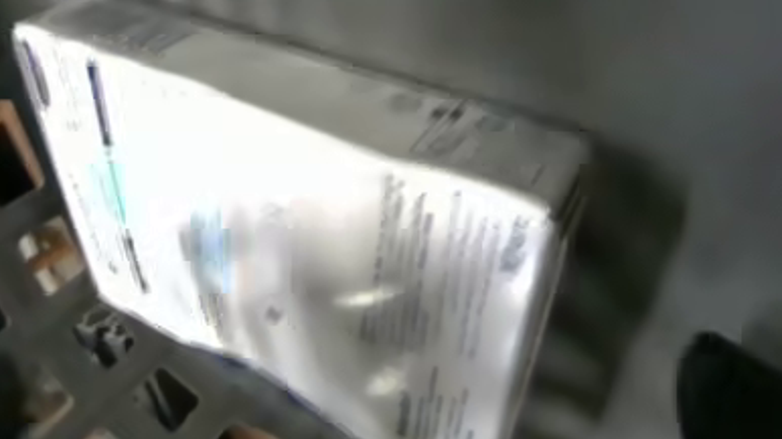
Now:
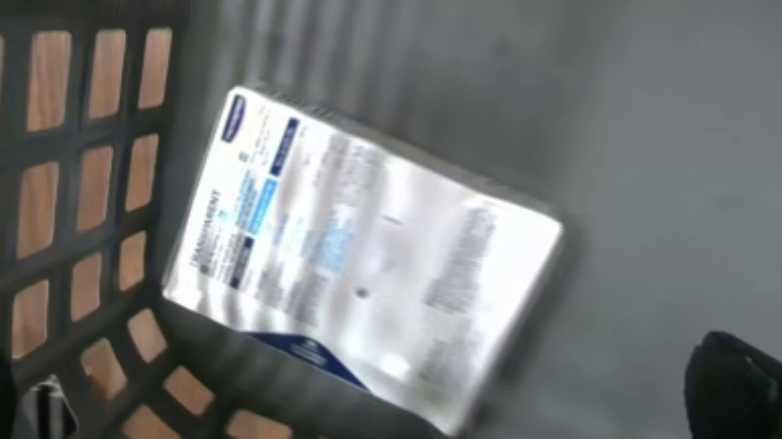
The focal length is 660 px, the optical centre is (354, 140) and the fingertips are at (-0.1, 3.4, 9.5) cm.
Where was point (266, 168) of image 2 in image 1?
[98, 139]
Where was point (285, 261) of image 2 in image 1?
[173, 267]
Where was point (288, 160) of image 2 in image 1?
[113, 125]
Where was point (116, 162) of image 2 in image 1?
out of view
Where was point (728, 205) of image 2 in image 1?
out of view
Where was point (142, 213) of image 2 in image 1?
[40, 199]
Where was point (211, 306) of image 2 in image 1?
[141, 311]
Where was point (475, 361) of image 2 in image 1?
[465, 420]
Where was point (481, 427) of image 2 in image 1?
out of view
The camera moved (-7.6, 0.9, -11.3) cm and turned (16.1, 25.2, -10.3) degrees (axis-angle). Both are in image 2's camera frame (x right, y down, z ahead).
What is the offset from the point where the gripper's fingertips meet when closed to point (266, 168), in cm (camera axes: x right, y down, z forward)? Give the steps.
In image 1: (98, 139)
Lens distortion: small
With the camera's turn undone = (98, 139) rotated by (-16.1, -25.2, 10.3) degrees = (-373, 267)
Shift in x = -373 - 266 = -639 px
Pixels from centre = -373 - 354 = -727 px
Depth = (focal length × move right - pixels from centre × move ahead) / shift = (660 × (-7.6) - (-727) × (-11.3)) / (-639) = (-5016 - 8215.1) / (-639) = -13231.1 / (-639) = 20.7 cm
Right of the camera = (x - centre x) × depth / focal length = (266 - 354) × 20.7 / 660 = -2.8 cm
Down from the camera = (y - centre y) × depth / focal length = (168 - 140) × 20.7 / 660 = 0.9 cm
Offset = (right, down, depth) - fingertips = (-2.8, 0.9, 20.7) - (-0.1, 3.4, 9.5) = (-2.7, -2.5, 11.2) cm
If I closed now, would that point be between the fingertips? no
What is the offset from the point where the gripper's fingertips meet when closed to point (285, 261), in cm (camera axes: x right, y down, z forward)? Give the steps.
In image 1: (173, 267)
Lens distortion: small
With the camera's turn undone = (173, 267) rotated by (-16.1, -25.2, 10.3) degrees = (-313, 467)
Shift in x = -313 - 285 = -598 px
Pixels from centre = -313 - 354 = -667 px
Depth = (focal length × move right - pixels from centre × move ahead) / shift = (660 × (-7.6) - (-667) × (-11.3)) / (-598) = (-5016 - 7537.1) / (-598) = -12553.1 / (-598) = 21.0 cm
Right of the camera = (x - centre x) × depth / focal length = (285 - 354) × 21.0 / 660 = -2.2 cm
Down from the camera = (y - centre y) × depth / focal length = (261 - 140) × 21.0 / 660 = 3.9 cm
Offset = (right, down, depth) - fingertips = (-2.2, 3.9, 21.0) - (-0.1, 3.4, 9.5) = (-2.1, 0.5, 11.5) cm
If I closed now, would that point be between the fingertips? no
